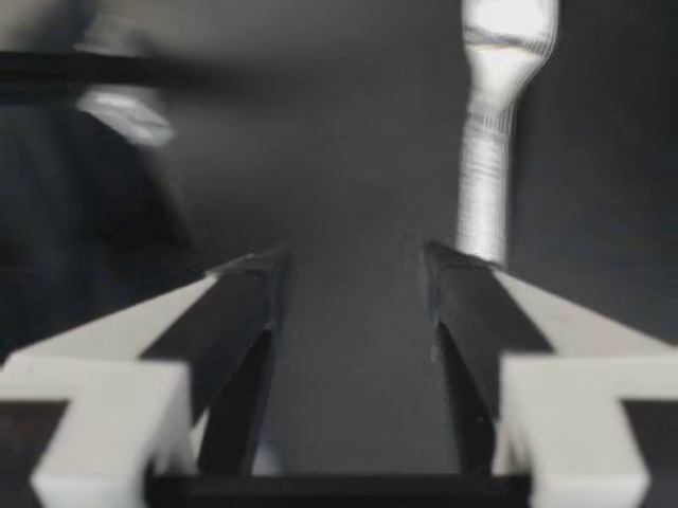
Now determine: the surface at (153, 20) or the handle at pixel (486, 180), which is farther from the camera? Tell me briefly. The surface at (153, 20), by depth.
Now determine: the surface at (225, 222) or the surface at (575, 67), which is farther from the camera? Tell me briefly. The surface at (225, 222), by depth.
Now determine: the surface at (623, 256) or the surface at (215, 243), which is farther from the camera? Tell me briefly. The surface at (215, 243), by depth.
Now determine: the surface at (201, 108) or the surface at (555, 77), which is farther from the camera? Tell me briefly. The surface at (201, 108), by depth.
